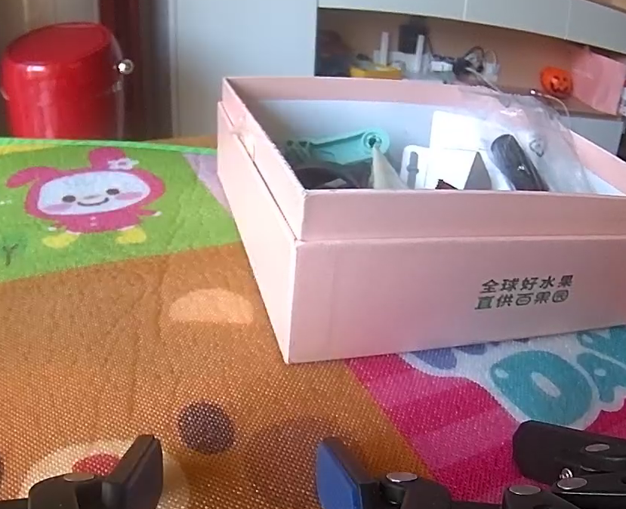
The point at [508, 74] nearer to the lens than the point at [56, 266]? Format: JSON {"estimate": false}
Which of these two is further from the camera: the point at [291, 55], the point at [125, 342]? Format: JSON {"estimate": "point at [291, 55]"}
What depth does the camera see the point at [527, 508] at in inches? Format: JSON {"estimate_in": 3.4}
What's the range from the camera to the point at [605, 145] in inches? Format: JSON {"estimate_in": 96.1}
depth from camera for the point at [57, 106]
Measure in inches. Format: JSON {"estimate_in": 39.1}
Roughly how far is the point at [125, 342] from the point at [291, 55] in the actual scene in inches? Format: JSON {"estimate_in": 62.3}
